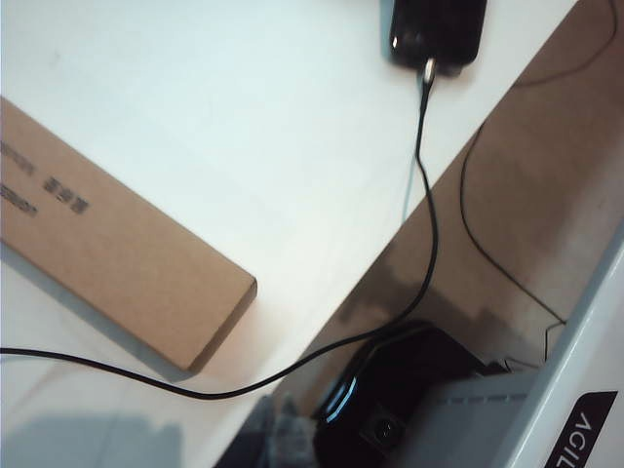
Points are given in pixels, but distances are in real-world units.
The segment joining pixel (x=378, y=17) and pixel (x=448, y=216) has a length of 85.3 centimetres.
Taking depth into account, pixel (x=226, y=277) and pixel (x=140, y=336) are 5.6 centimetres apart.
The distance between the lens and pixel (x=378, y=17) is 41.6 centimetres.
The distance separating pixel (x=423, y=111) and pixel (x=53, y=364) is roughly 34.6 centimetres.
